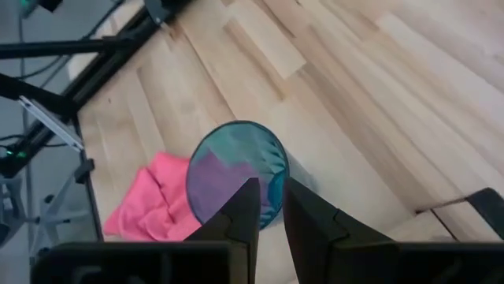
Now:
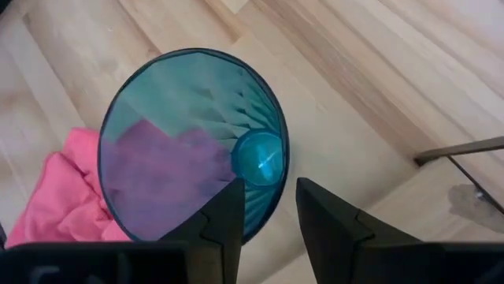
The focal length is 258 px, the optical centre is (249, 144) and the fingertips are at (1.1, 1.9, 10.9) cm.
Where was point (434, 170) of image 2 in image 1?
[423, 218]
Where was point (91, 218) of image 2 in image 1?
[161, 220]
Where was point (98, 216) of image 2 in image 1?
[166, 219]
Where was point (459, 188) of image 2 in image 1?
[439, 237]
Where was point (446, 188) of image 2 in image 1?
[428, 236]
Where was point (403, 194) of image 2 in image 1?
[394, 234]
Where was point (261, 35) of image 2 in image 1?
[302, 98]
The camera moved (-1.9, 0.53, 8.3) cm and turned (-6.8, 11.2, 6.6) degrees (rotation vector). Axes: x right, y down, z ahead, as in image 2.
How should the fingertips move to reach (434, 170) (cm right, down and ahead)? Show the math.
Match in image 1: (423, 218)
Lens distortion: small
With the camera's turn undone = (423, 218) rotated by (6.8, -11.2, -6.6) degrees = (359, 165)
Disparity in x = 359 - 434 = -75 px
Pixels from centre = 359 - 249 = 110 px
Depth = (focal length * move right - pixels from centre * move ahead) / disparity = (258 * (-1.9) - 110 * 8.3) / (-75) = (-490.2 - 913) / (-75) = -1403.2 / (-75) = 18.7 cm
Right of the camera ≈ 13.6 cm
Down from the camera ≈ 1.9 cm
From the fingertips = (right, down, depth) - fingertips = (13.6, 1.9, 18.7) - (1.1, 1.9, 10.9) = (12.5, 0.0, 7.8) cm
Would closing now pinch that exact spot? no
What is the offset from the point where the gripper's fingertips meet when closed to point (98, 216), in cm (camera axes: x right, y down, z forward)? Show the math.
Match in image 1: (166, 219)
Lens distortion: small
With the camera's turn undone = (166, 219) rotated by (6.8, -11.2, -6.6) degrees = (118, 204)
Disparity in x = 118 - 98 = 20 px
Pixels from centre = 118 - 249 = -131 px
Depth = (focal length * move right - pixels from centre * move ahead) / disparity = (258 * (-1.9) - (-131) * 8.3) / 20 = (-490.2 - (-1087.3)) / 20 = 597.1 / 20 = 29.9 cm
Right of the camera ≈ -17.7 cm
Down from the camera ≈ 8.5 cm
From the fingertips = (right, down, depth) - fingertips = (-17.7, 8.5, 29.9) - (1.1, 1.9, 10.9) = (-18.8, 6.6, 19.0) cm
Would closing now pinch that exact spot? no
